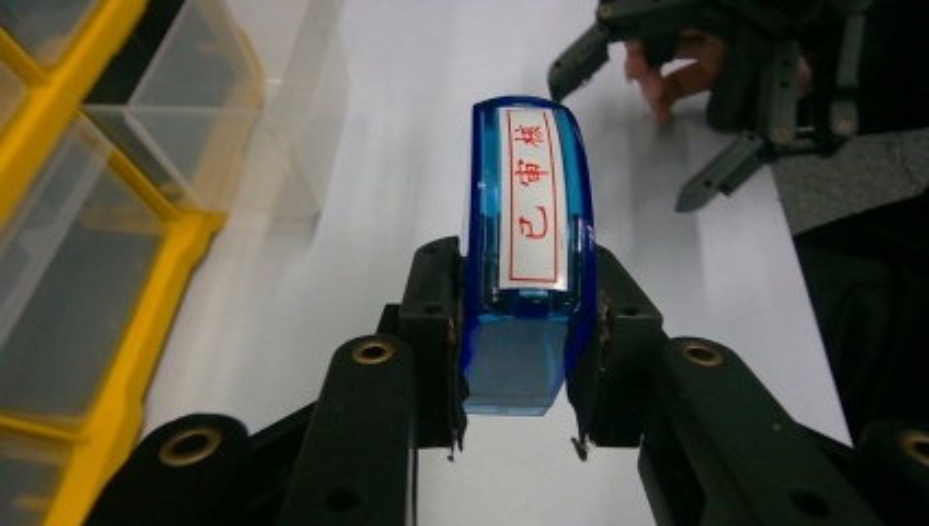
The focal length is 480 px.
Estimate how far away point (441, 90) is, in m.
0.35
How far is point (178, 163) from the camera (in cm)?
23.3
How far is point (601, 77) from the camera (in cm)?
35.5
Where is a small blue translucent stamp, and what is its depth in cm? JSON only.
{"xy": [531, 288], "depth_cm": 7.9}
